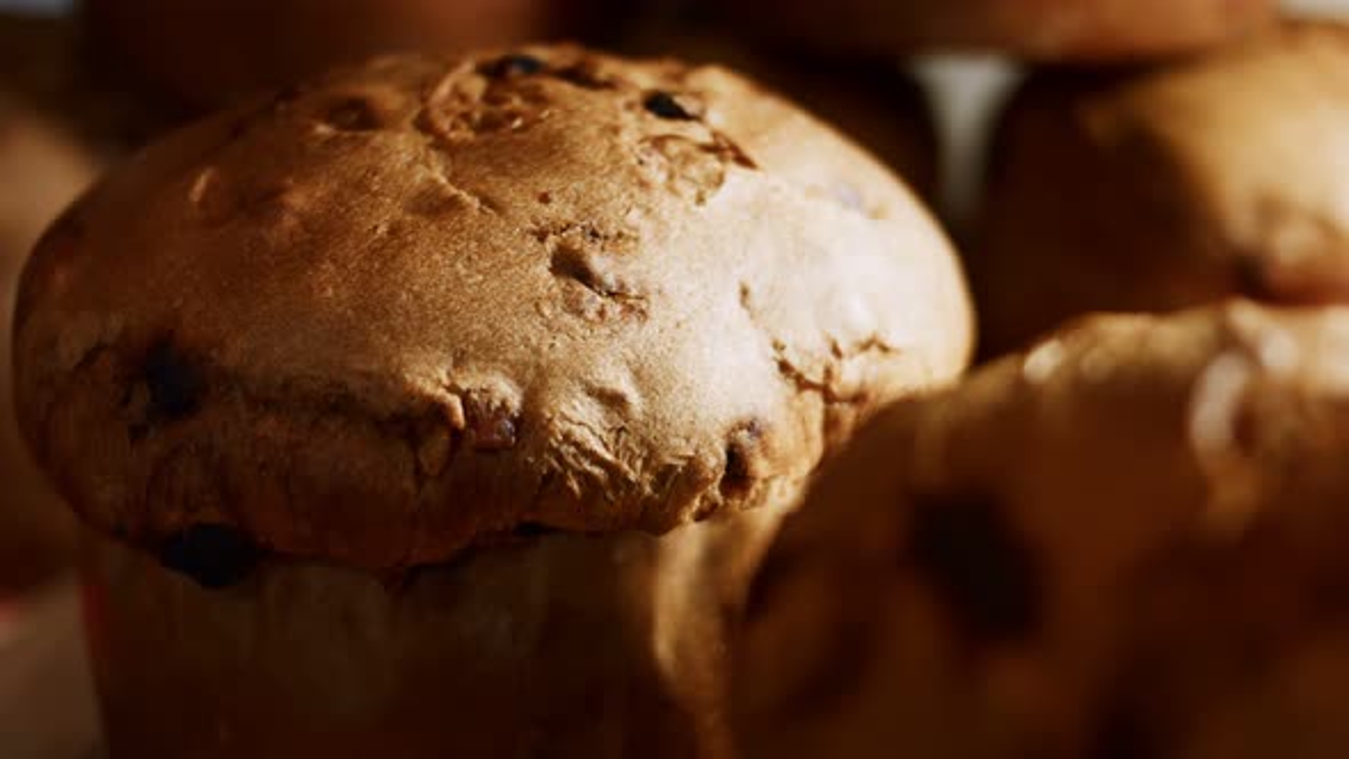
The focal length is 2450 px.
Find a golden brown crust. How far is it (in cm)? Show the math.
Pixel: (476, 309)
Opposite edges: (24, 350), (950, 261)
Span in pixels = sqrt((950 - 24)^2 + (350 - 261)^2) = 930 px
Actual span ≈ 14.5 cm
Distance from the camera = focal length * actual span / span in pixels = 2450 * 14.5 / 930 = 38.2 cm
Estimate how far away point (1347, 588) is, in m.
0.299
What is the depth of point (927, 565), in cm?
31.8
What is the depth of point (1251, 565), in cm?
30.2
